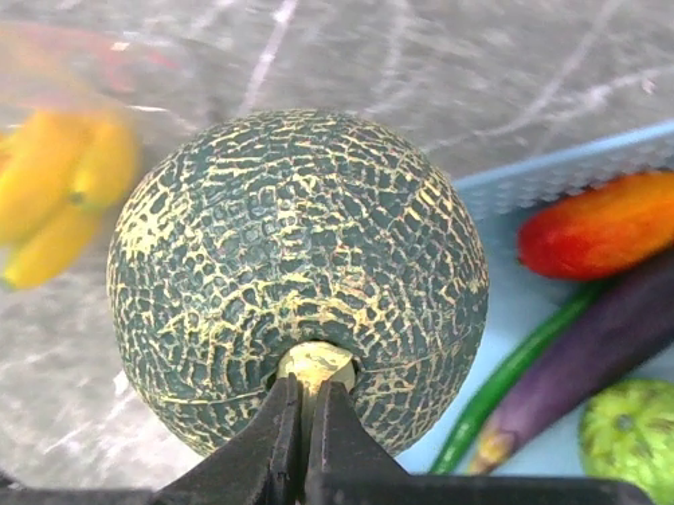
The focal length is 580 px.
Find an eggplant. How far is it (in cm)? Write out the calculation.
Location: (669, 293)
Endpoints: (579, 316), (621, 377)
Span in the image = sqrt((621 - 579)^2 + (377 - 316)^2) = 74 px
Physical span: about 4.1 cm
Distance = focal length * physical span / span in the image = 580 * 4.1 / 74 = 32.1 cm
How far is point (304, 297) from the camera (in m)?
0.14
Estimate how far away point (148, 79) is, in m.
0.46
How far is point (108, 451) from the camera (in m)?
0.45
